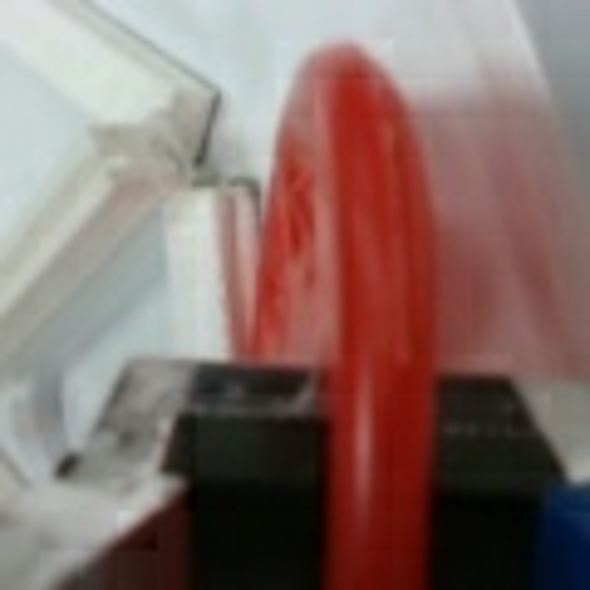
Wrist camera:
The camera's distance to the surface at (302, 46) comes out to 0.086 metres.
From the lens, the surface at (130, 322) is about 0.120 metres away.
The surface at (27, 120) is more remote from the camera than the surface at (81, 66) by 0.025 metres.
Comparing the surface at (213, 331) with the surface at (110, 326), the nearer to the camera is the surface at (213, 331).
The estimated depth of the surface at (86, 297) from the camera is 0.118 metres.
